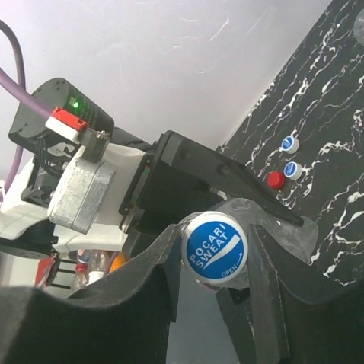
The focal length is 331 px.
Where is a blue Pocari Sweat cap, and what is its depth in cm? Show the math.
Pixel: (215, 249)
Endpoints: (215, 211), (215, 285)
Span in the image = 285 − 211 = 74 px
Real span ≈ 3.1 cm
Depth = focal length × real span / span in the image = 331 × 3.1 / 74 = 13.9 cm
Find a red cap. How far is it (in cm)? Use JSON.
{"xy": [275, 180], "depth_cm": 61.6}
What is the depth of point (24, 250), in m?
0.499
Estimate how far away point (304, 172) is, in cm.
58.2
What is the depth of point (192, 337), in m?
0.688
